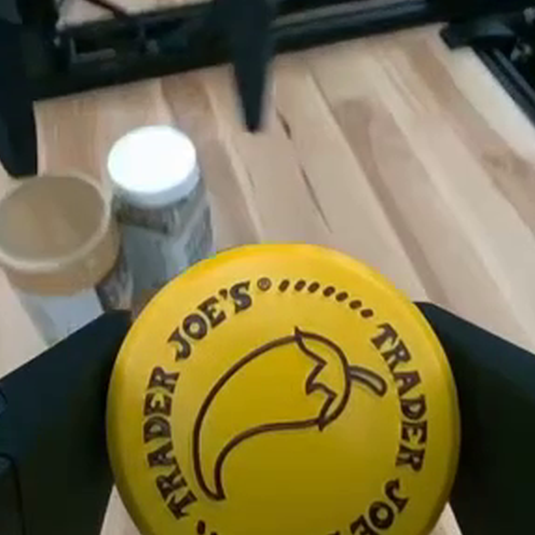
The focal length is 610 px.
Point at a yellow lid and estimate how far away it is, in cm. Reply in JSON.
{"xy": [284, 429], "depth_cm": 7.5}
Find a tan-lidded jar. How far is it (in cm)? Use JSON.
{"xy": [49, 224], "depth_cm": 28.7}
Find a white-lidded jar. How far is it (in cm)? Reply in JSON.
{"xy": [161, 196], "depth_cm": 29.5}
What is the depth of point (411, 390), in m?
0.078
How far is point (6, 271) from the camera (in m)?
0.271
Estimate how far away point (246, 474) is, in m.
0.074
